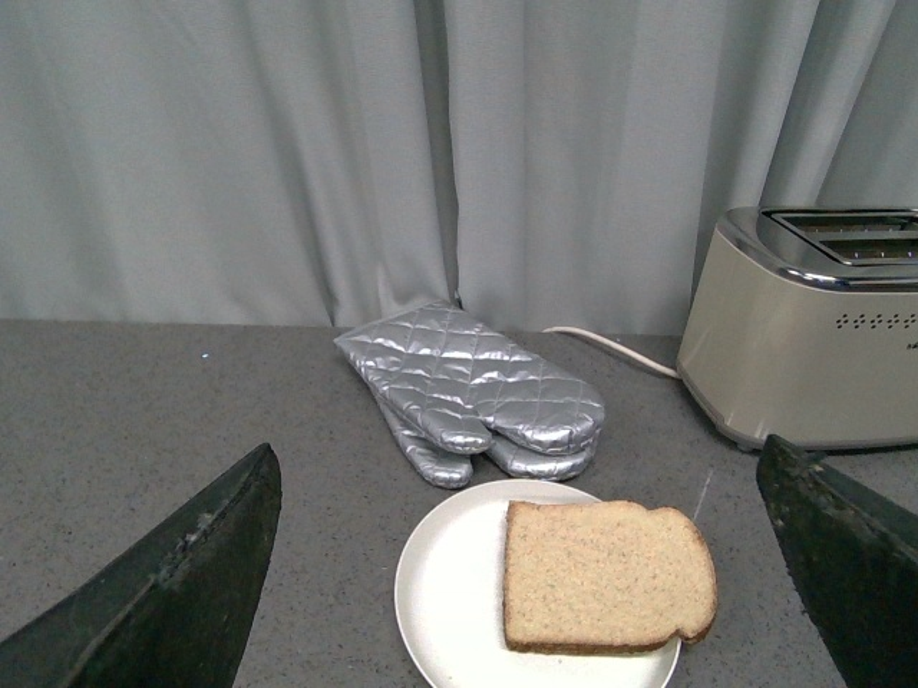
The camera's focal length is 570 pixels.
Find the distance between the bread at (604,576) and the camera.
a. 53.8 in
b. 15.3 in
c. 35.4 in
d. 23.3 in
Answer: b
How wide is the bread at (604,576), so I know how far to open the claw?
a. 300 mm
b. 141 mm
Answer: b
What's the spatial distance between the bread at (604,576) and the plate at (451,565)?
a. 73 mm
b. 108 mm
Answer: b
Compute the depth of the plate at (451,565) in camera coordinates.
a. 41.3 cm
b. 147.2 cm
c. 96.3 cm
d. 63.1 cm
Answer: a
